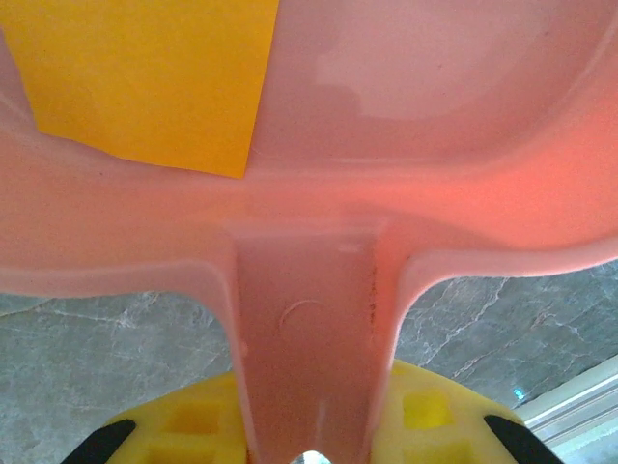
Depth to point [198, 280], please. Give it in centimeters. 5.4 centimeters from the camera.
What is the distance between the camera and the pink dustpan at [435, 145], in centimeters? Roughly 8.0 centimeters from the viewpoint.
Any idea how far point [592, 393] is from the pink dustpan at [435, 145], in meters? It's about 0.225 meters.
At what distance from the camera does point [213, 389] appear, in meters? Looks like 0.073 meters.
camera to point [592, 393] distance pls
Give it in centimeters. I'd say 21.8 centimeters.
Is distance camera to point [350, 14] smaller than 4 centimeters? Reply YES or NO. NO
